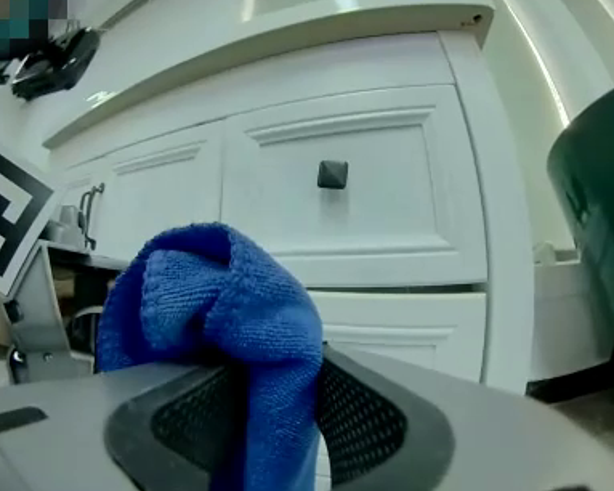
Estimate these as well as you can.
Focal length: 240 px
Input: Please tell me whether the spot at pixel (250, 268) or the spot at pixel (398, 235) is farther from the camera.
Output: the spot at pixel (398, 235)
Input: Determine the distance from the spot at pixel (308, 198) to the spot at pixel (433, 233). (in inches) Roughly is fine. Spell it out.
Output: five inches
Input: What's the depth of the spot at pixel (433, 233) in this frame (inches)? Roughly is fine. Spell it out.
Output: nine inches
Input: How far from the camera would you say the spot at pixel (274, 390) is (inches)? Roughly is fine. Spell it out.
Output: three inches
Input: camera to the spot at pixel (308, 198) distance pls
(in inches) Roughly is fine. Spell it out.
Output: ten inches
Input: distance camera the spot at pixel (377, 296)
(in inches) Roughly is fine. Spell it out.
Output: nine inches
